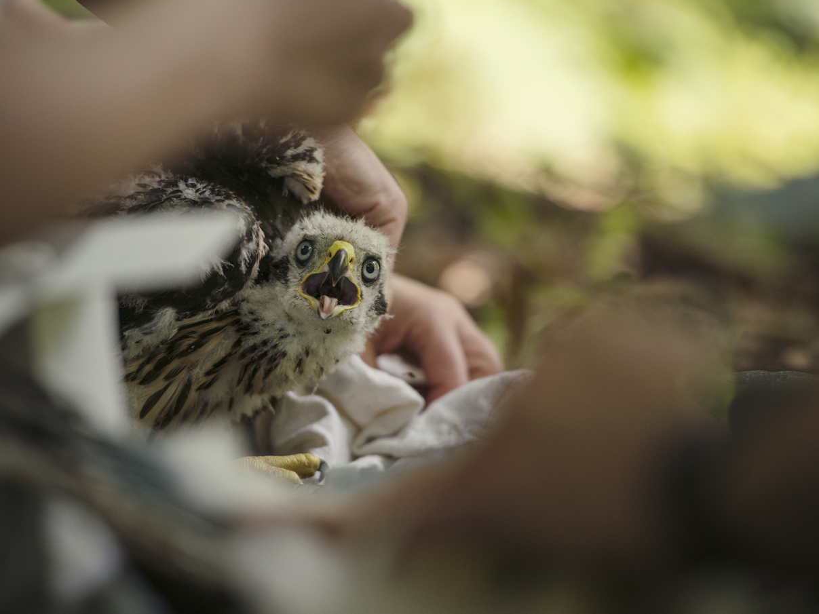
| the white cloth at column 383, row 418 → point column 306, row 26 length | 10.4 in |
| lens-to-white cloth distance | 22.5 in |
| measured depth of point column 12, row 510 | 13.3 in |
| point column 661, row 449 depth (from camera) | 12.7 in |
